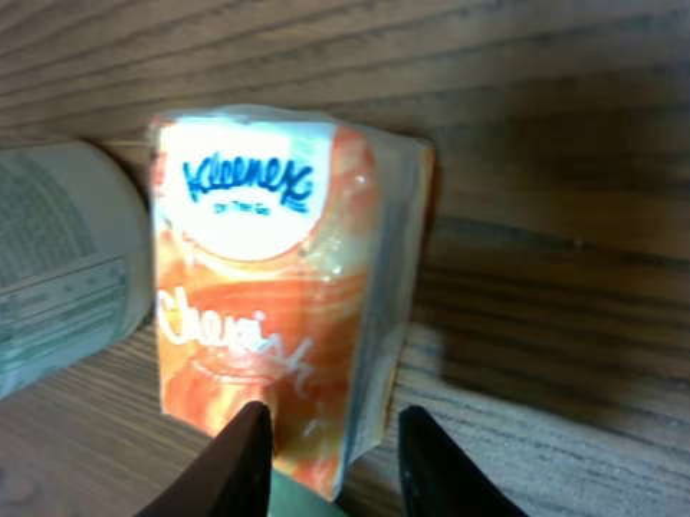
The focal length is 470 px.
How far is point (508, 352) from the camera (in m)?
0.098
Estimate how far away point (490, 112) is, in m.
0.087
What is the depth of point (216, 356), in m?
0.097
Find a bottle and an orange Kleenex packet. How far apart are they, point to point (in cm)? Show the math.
Bottle: at (19, 266), depth ≈ 10.1 cm
Orange Kleenex packet: at (291, 188), depth ≈ 7.9 cm
Gap across the image ≈ 6.3 cm
Depth gap = 10.1 − 7.9 = 2.2 cm
Straight-line distance = √(gap across the image² + depth gap²) = √(6.3² + 2.2²) = 6.7 cm
